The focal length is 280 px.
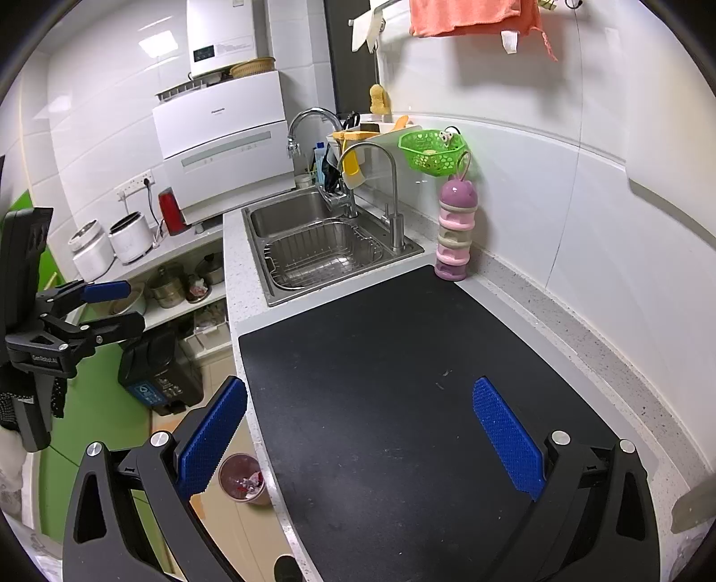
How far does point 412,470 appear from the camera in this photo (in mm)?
295

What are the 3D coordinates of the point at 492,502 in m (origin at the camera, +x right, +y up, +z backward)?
(0.162, -0.243, -0.242)

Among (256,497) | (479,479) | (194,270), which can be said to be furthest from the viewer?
(194,270)

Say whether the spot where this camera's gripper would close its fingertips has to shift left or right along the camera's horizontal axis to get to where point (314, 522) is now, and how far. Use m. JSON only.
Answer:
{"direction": "left", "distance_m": 0.056}

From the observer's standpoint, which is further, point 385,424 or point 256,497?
point 256,497

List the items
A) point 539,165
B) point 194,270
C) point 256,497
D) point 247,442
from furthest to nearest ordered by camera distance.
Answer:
point 194,270
point 247,442
point 256,497
point 539,165

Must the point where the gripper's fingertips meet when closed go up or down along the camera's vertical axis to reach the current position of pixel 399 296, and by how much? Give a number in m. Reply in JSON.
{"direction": "up", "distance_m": 0.052}

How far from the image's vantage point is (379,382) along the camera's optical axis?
40.4 cm

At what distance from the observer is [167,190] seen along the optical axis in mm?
1038

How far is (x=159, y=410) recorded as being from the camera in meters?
1.194

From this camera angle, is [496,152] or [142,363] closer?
[496,152]

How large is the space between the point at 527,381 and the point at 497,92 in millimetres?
501

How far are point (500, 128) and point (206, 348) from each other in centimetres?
171.2

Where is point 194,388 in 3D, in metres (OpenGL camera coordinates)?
(-0.902, -0.459, -1.251)

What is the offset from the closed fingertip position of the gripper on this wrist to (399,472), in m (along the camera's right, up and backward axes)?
(0.047, -0.174, -0.166)

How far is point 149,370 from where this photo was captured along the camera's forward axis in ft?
3.356

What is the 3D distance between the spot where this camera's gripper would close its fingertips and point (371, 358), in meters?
0.316

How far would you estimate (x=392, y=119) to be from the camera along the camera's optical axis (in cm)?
65.1

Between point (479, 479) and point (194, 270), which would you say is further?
point (194, 270)

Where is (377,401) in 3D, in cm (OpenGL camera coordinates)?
(2.4, -14.0, -38.0)

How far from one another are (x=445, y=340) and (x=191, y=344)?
1.499 m

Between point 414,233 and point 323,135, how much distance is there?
2.624 feet

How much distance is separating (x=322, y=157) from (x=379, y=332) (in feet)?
3.080

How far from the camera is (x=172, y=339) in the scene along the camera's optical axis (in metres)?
1.180

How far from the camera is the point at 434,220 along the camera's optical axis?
0.676m

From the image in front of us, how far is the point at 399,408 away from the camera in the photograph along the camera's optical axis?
0.367m

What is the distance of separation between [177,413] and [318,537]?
1.464 metres
